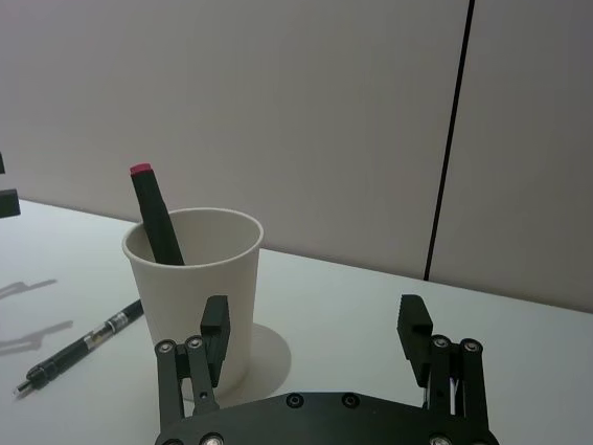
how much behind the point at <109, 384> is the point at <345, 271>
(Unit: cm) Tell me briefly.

15.8 centimetres behind.

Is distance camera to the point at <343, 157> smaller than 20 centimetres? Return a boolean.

False

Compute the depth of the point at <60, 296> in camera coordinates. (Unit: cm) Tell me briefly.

The depth is 38.8 centimetres.

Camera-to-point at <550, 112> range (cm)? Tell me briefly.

Somewhere near 33.9 centimetres.

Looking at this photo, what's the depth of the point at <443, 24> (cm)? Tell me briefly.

The point at <443, 24> sits about 34.2 centimetres away.

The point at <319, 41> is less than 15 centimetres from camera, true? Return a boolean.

False

